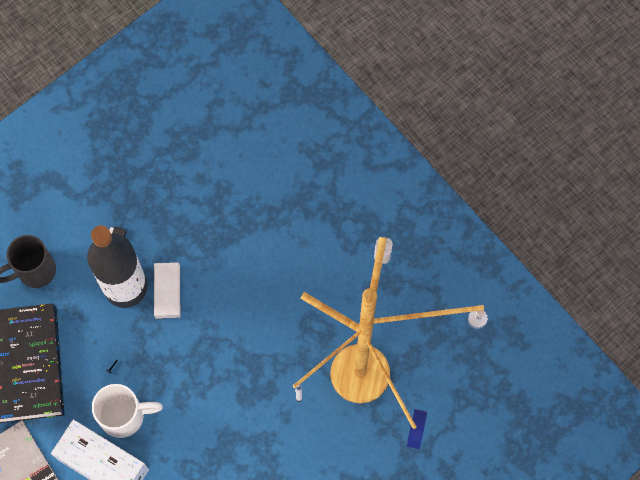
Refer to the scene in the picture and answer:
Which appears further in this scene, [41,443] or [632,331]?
[632,331]

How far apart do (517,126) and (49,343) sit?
1.41 m

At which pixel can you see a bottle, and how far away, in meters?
[116, 268], 2.356 meters

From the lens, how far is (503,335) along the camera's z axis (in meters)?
2.54

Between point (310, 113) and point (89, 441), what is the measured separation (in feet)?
2.31

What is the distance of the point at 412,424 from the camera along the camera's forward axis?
2.15 meters

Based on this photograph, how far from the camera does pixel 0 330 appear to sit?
2503 millimetres

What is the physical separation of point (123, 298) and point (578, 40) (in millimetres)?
1525

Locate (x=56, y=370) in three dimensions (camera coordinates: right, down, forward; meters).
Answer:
(-0.440, 0.218, 2.483)

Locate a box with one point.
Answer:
(96, 456)

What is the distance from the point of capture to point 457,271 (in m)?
2.57

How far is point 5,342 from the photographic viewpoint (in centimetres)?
249.7

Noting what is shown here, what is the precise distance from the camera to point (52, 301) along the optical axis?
8.377 ft

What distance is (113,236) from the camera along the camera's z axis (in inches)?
92.89

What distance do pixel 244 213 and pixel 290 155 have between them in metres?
0.13

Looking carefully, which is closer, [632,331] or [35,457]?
[35,457]

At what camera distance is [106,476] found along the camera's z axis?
2390mm

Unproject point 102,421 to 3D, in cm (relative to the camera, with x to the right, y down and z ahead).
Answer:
(-36.4, 30.4, 248.8)
